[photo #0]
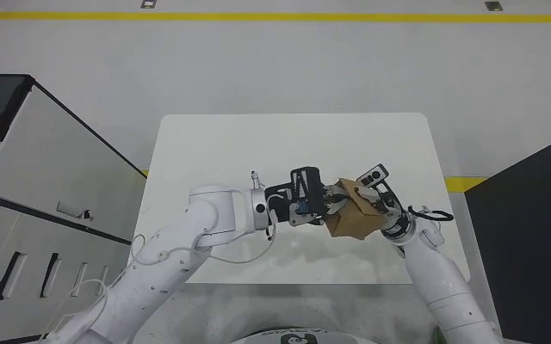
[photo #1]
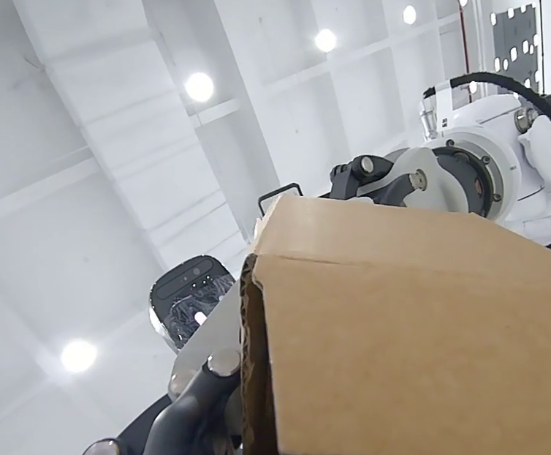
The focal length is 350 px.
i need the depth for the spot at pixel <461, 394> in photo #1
approx. 0.06 m
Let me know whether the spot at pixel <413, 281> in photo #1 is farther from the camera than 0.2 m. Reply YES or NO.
NO
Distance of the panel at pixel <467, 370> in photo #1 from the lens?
approx. 0.06 m
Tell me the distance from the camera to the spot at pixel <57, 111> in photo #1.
approx. 3.46 m
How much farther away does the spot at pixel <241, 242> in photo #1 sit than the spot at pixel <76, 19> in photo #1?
approx. 0.96 m
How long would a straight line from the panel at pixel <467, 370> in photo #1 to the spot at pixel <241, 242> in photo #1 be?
approx. 4.36 m
